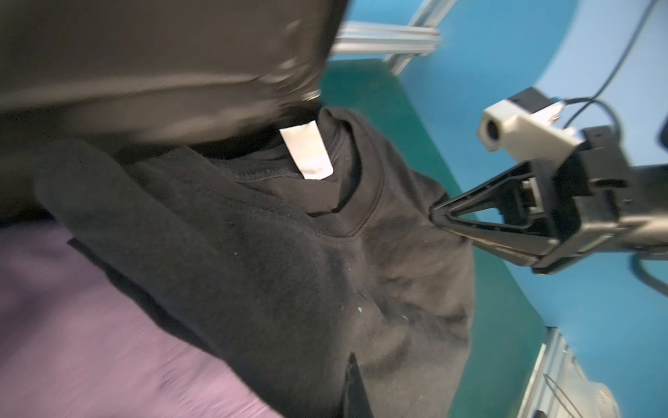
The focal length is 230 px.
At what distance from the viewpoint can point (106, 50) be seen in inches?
5.53

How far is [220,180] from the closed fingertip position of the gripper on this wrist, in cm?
13.2

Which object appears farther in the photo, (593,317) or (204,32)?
(593,317)

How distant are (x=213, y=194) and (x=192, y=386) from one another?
0.127 metres

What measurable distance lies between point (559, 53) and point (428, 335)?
533mm

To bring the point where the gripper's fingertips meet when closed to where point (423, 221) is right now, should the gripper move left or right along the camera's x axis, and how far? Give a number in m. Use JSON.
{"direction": "right", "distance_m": 0.086}

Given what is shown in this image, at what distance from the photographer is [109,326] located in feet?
0.472

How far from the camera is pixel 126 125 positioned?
0.160m

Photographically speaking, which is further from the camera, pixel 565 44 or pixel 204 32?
pixel 565 44

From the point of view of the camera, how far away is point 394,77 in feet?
1.719

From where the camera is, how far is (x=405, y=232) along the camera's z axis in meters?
0.211

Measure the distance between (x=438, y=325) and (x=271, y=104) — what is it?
9.48 inches

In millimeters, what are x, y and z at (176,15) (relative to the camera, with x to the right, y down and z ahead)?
(-98, -122, 149)

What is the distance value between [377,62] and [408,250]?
1.511 ft

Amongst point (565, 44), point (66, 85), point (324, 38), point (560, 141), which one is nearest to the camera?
point (66, 85)

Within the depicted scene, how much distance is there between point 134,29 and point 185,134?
61 millimetres

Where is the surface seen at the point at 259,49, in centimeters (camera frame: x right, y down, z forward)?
(-6.1, -13.6, 19.9)

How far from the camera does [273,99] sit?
221 mm

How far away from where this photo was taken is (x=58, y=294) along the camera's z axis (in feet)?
0.436

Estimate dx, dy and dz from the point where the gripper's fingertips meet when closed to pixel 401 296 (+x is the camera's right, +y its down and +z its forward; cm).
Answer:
(6.2, 1.0, 10.7)

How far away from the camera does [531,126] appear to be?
186mm

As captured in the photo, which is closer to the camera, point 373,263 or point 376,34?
point 373,263

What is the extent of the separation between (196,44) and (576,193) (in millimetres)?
268

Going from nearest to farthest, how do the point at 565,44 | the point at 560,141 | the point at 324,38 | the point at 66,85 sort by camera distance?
the point at 66,85, the point at 560,141, the point at 324,38, the point at 565,44

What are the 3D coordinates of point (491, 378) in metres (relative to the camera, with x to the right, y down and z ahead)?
(0.279, 0.255, 0.403)

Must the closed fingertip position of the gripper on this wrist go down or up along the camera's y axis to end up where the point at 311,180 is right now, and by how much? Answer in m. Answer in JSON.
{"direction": "up", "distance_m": 0.084}

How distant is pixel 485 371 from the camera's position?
15.80 inches
